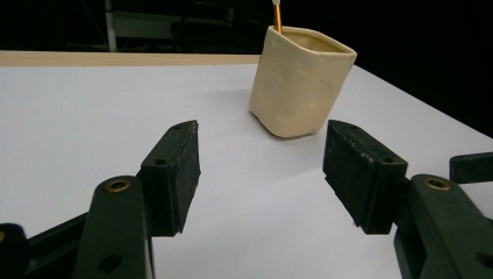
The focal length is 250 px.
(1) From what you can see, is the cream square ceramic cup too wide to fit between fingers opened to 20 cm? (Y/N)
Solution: N.
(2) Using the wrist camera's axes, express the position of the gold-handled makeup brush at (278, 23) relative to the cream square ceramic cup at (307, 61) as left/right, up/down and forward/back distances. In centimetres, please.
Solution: Left: 2.3 cm / up: 5.4 cm / forward: 4.0 cm.
